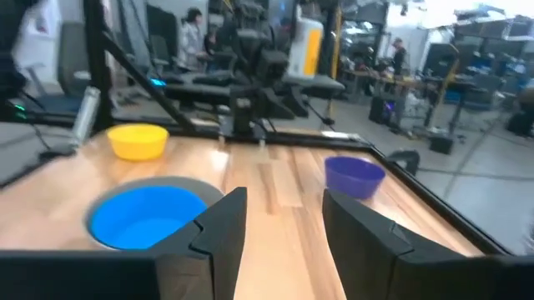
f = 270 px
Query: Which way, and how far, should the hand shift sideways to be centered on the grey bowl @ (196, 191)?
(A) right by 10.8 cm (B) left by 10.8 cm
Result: B
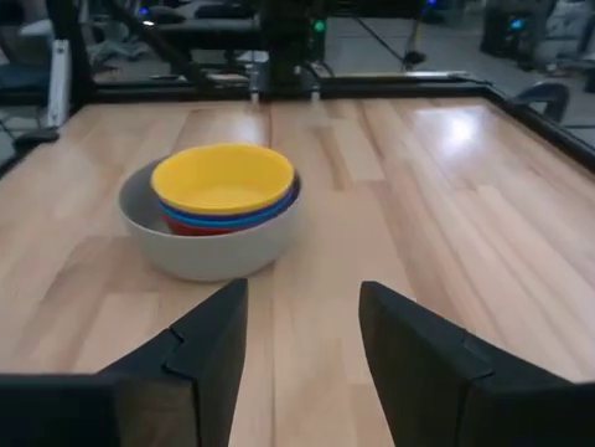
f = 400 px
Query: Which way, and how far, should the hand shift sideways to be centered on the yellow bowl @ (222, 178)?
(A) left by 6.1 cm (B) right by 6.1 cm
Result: A
